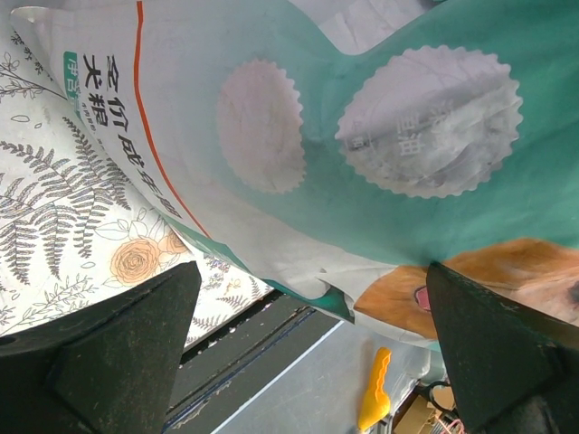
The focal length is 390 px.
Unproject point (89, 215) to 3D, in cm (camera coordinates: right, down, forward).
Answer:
(-14.2, -0.1, 28.5)

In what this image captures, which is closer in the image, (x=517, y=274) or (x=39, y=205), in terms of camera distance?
(x=517, y=274)

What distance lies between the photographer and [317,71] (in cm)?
10.7

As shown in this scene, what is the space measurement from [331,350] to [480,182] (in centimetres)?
54.6

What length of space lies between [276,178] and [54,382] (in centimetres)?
7.7

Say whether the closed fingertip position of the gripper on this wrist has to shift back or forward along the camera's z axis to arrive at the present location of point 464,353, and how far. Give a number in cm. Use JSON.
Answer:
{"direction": "back", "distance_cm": 4.2}

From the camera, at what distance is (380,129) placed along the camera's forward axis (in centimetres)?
9.6

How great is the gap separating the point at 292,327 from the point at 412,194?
42.6cm

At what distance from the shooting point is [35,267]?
0.27 metres

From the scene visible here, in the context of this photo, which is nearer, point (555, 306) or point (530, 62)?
point (530, 62)

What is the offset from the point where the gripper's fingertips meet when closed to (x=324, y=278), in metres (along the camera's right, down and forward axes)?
(0.007, 0.007, 0.021)

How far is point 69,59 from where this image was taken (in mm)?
197

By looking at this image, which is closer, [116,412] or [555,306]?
[116,412]

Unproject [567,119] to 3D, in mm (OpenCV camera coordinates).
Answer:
(61, -21, 81)

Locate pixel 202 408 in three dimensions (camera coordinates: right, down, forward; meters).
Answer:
(-0.094, 0.208, 0.426)

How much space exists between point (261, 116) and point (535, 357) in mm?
92

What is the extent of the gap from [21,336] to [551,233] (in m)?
0.13

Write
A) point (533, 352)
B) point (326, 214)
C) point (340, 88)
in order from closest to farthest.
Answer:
1. point (533, 352)
2. point (340, 88)
3. point (326, 214)

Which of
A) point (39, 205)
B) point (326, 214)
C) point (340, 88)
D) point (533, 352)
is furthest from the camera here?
point (39, 205)

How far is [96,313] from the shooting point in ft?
0.32

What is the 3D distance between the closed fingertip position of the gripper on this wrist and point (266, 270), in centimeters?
3.8

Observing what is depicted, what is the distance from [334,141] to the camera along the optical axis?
0.10 metres

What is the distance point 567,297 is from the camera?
0.433 feet

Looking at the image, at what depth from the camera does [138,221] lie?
31.2 cm

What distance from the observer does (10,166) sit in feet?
0.80

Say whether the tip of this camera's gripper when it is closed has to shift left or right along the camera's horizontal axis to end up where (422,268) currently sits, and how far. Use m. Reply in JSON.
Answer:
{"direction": "right", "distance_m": 0.041}

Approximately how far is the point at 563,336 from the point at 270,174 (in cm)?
8.8
